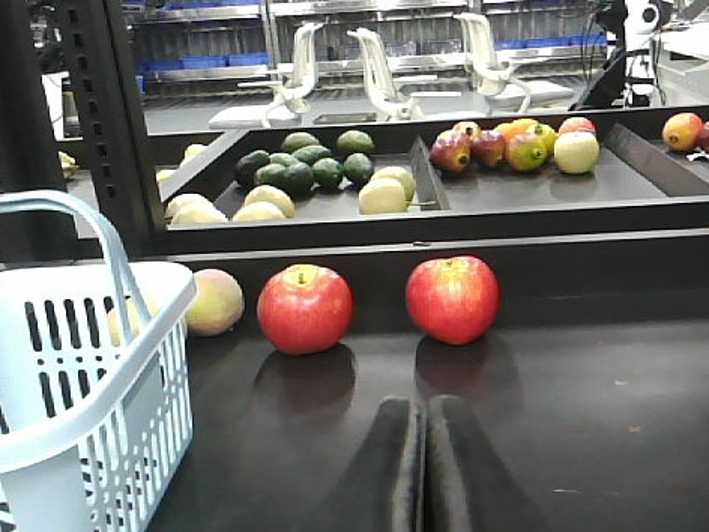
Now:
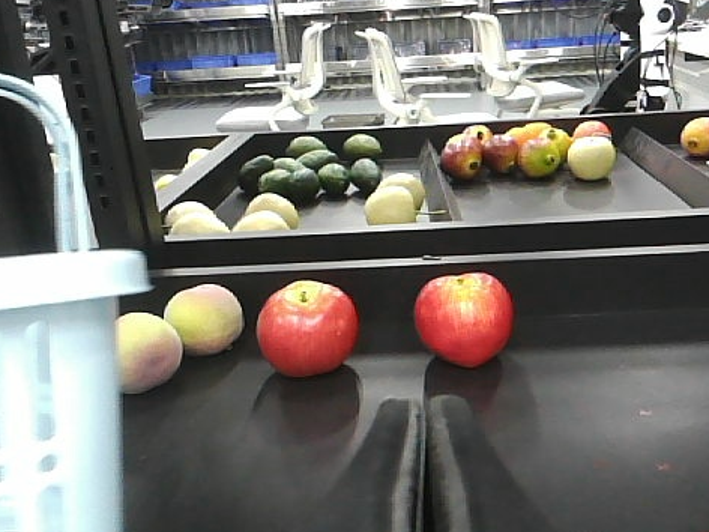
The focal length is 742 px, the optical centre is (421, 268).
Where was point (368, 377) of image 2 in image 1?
[362, 355]
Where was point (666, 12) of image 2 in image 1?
[650, 12]
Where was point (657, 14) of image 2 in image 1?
[641, 14]
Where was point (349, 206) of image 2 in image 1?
[342, 199]
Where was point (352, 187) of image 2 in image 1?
[345, 180]
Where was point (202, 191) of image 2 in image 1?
[200, 184]
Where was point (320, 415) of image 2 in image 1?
[318, 388]
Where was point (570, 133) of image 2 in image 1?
[555, 128]
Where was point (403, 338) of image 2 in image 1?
[395, 318]
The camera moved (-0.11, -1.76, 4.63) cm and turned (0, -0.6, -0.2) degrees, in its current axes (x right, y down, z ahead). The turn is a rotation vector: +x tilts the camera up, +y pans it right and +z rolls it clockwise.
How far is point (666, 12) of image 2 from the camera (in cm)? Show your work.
Match in image 1: (650, 12)
Lens distortion: small
Corrected for the turn = (650, 12) rotated by (0, 0.6, 0.2) degrees = (659, 12)
Shift in x = 659 - 666 = -7 px, too small to triangulate
Depth ≈ 213.3 cm
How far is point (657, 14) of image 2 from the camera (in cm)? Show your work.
Match in image 1: (641, 14)
Lens distortion: small
Corrected for the turn = (641, 14) rotated by (0, 0.6, 0.2) degrees = (650, 14)
Shift in x = 650 - 657 = -7 px, too small to triangulate
Depth ≈ 213.7 cm
